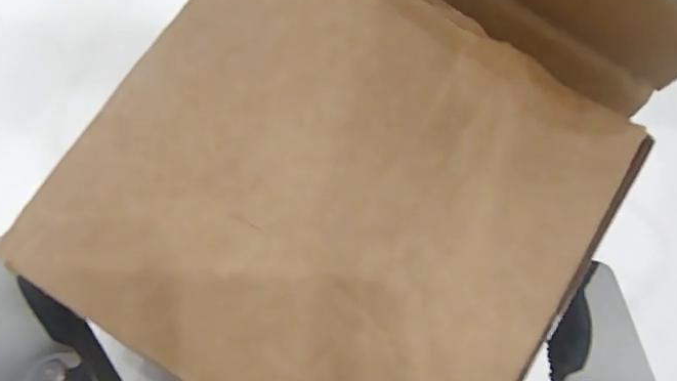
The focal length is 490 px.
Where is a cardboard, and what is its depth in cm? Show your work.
Pixel: (337, 205)
Edge pixels: (165, 31), (574, 281)
Size in pixels = sqrt((574 - 165)^2 + (281 - 31)^2) = 479 px
Real size: about 9.1 cm
Depth = focal length * real size / size in pixels = 490 * 9.1 / 479 = 9.3 cm
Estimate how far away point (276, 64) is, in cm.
9.5
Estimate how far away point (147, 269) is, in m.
0.084
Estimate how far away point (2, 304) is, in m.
0.086
